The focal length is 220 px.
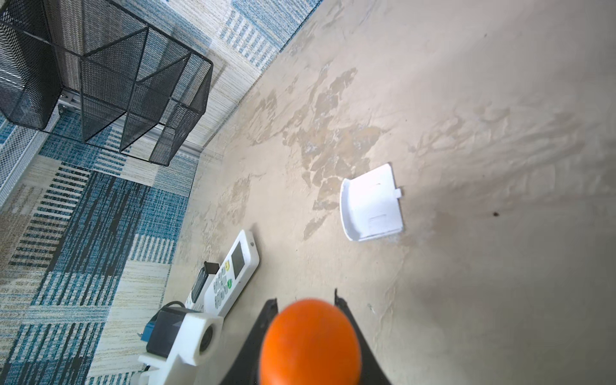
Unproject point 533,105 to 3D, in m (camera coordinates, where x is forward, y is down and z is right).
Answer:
(0.110, -0.040, 0.116)

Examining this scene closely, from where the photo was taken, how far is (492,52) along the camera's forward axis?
0.428 ft

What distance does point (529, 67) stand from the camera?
0.115 metres

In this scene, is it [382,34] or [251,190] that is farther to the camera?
[251,190]

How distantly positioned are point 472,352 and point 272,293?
0.172 meters

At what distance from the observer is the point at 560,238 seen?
0.298 feet

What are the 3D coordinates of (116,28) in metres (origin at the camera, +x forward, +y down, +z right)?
(0.432, -0.301, -0.376)

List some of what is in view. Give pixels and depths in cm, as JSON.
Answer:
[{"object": "orange-and-black screwdriver", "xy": [310, 344], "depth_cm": 5.5}, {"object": "loose white battery cover", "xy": [371, 202], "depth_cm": 16.2}]

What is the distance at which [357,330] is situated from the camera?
0.073 m

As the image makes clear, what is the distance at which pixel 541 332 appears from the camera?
8.8 centimetres

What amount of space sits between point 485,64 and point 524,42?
1.7cm

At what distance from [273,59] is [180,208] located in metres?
0.547

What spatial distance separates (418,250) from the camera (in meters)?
0.131

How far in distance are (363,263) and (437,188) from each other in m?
0.068

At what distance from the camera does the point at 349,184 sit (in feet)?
0.595

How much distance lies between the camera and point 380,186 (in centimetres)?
16.0

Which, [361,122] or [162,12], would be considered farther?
[162,12]
